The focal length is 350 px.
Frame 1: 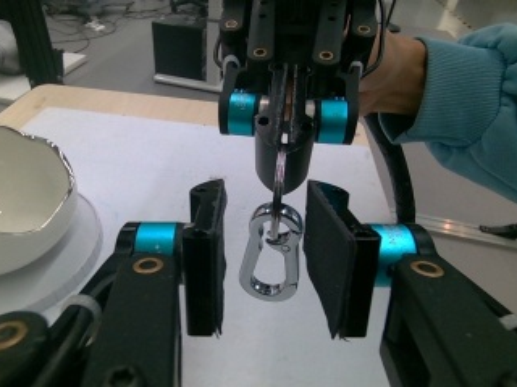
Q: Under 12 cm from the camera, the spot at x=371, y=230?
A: yep
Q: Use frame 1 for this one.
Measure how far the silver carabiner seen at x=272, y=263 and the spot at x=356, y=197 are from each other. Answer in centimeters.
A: 16.0 cm
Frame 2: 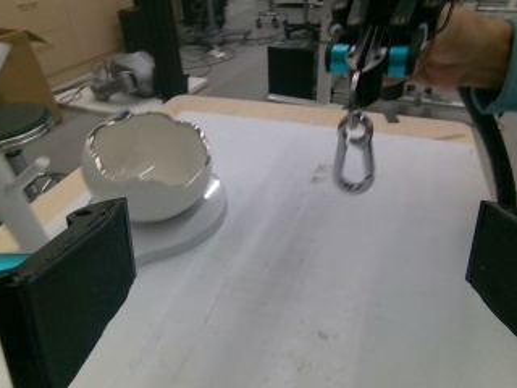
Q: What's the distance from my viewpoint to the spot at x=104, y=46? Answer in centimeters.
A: 282.9 cm
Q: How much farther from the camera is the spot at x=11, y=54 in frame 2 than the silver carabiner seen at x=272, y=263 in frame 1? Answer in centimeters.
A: 145.9 cm
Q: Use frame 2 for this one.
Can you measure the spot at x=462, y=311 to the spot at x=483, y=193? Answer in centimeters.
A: 19.9 cm
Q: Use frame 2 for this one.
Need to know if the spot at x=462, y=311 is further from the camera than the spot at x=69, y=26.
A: nope
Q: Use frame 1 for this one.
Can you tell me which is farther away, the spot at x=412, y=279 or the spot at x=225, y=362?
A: the spot at x=225, y=362
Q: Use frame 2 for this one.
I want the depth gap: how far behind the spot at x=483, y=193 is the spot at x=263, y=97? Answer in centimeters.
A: 182.6 cm
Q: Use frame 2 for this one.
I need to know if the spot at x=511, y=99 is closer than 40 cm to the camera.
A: yep
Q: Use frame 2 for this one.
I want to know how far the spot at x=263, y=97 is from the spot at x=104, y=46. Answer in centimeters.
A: 150.9 cm
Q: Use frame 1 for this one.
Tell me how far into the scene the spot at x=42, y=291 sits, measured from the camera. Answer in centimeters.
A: 27.7 cm
